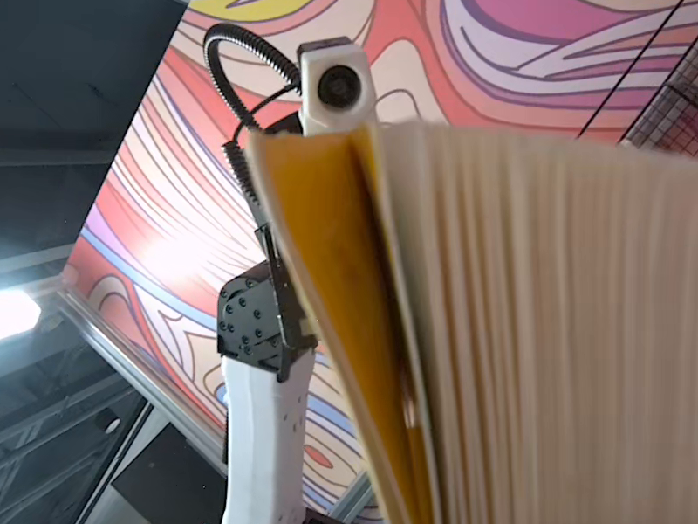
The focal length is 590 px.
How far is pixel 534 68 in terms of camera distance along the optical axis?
67.9cm

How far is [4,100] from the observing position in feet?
7.373

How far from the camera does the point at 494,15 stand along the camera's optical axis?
0.687m

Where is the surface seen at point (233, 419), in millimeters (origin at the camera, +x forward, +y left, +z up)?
(466, 90, -116)

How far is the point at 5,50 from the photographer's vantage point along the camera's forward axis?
2.144 m

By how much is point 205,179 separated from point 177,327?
21.5 cm

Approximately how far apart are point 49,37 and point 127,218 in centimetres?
175.8

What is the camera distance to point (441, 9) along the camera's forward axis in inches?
27.86

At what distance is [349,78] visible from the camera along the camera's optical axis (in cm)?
30.7

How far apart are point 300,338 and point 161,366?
1.823 feet

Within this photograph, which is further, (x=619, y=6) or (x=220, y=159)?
(x=220, y=159)

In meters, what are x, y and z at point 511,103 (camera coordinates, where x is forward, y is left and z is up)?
(0.692, -0.195, 0.175)

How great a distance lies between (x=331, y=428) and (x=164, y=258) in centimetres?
34.1

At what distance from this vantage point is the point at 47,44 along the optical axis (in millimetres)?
2281

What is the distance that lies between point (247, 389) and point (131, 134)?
0.558 m

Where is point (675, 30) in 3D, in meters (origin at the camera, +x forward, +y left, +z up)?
(0.624, -0.356, 0.234)

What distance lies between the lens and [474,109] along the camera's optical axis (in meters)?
0.709

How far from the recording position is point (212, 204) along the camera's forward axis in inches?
33.35

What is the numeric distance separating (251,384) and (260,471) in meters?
0.074
